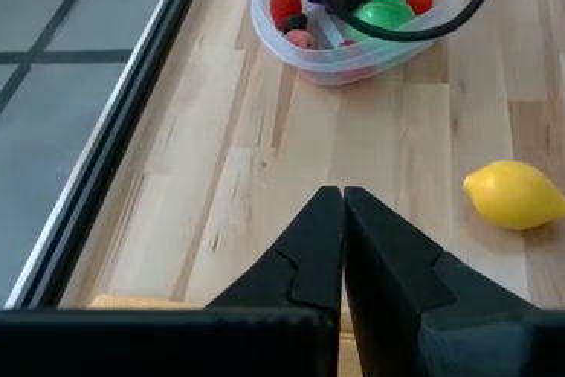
Q1. How much more forward travel do the fingers need to be level with the green fruit in inches?
A1. 12.8

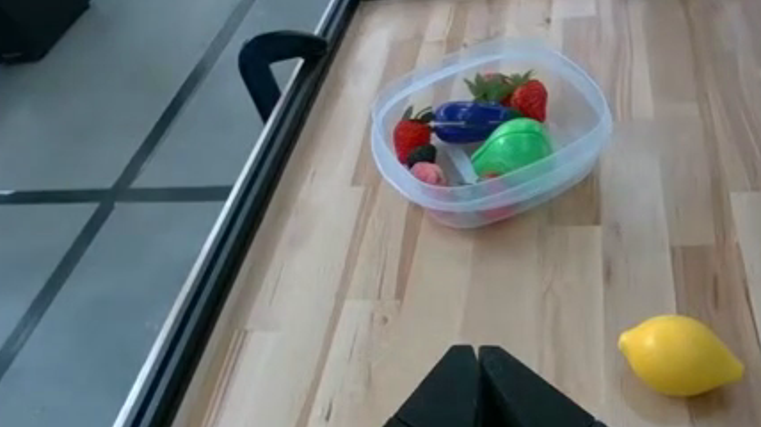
Q2. How much more forward travel do the fingers need to be level with the small red strawberry seen at <411, 130> in inches?
A2. 16.1

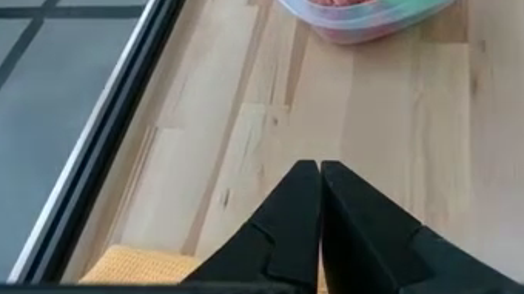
Q3. How much more forward travel do the fingers need to be level with the tan-orange cloth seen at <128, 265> in inches?
A3. 7.1

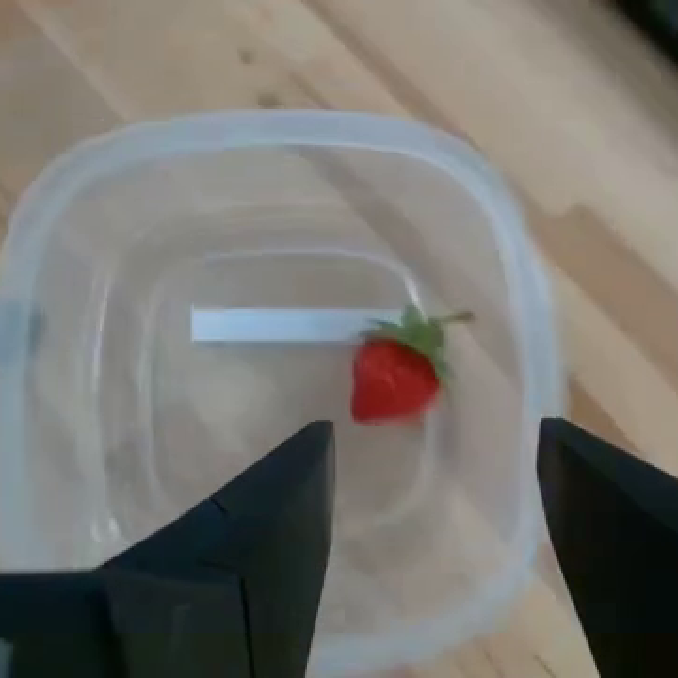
Q4. How much more forward travel do the fingers need to be level with the small strawberry in inches?
A4. 3.6

